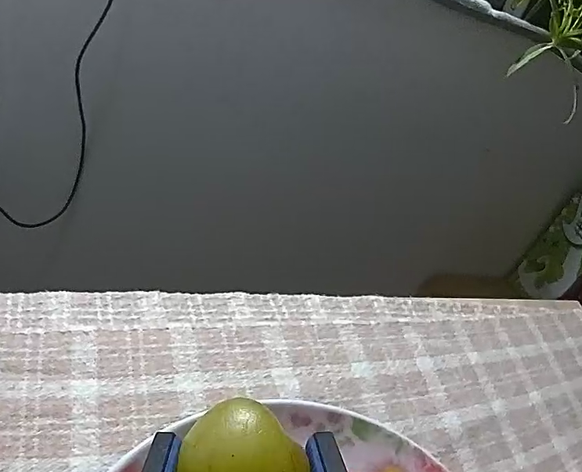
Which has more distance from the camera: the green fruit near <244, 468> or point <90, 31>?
point <90, 31>

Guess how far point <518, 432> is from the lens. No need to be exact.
roughly 26 centimeters

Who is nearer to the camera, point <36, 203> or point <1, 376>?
point <1, 376>

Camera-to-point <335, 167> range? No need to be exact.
roughly 59 centimeters

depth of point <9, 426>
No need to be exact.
roughly 16 centimeters

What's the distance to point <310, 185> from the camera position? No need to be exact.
roughly 60 centimeters

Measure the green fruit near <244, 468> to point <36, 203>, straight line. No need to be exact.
roughly 47 centimeters

